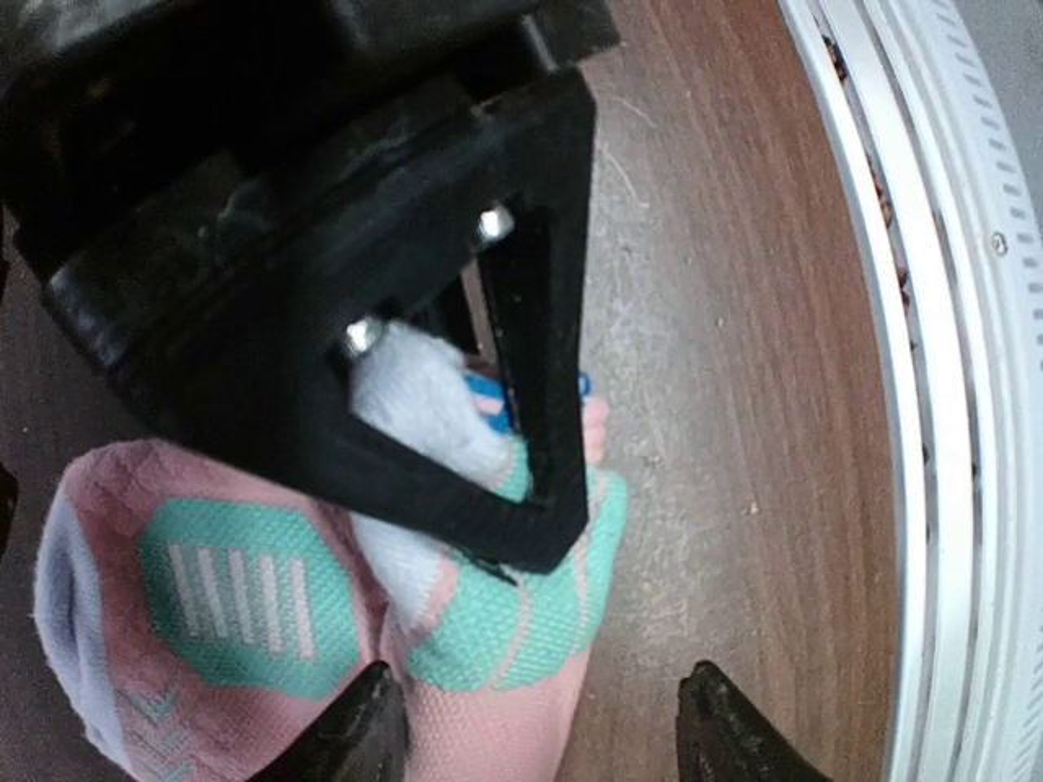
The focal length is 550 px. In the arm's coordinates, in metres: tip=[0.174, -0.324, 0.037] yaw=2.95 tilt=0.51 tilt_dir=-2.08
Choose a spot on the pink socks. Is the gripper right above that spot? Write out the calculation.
Pink socks: at (212, 603)
Where the gripper would land: (538, 682)
Error right in the image ≈ -0.066 m
Error up in the image ≈ 0.014 m
Image right, in the arm's axes = (cos(yaw), sin(yaw)) = (cos(2.95), sin(2.95)) = (-0.982, 0.190)
Image up, in the arm's axes = (-sin(yaw), cos(yaw)) = (-0.190, -0.982)
Move = error right · image right + error up · image up = -0.066 · (-0.982, 0.190) + 0.014 · (-0.190, -0.982) = (0.062, -0.026) m
New position = tip + move = (0.174, -0.324) + (0.062, -0.026) = (0.236, -0.350) m
Distance to move = √(0.062² + (-0.026)²) = 0.067 m
Lined up (within 0.02 m)? 0.067 ≥ 0.02, so no
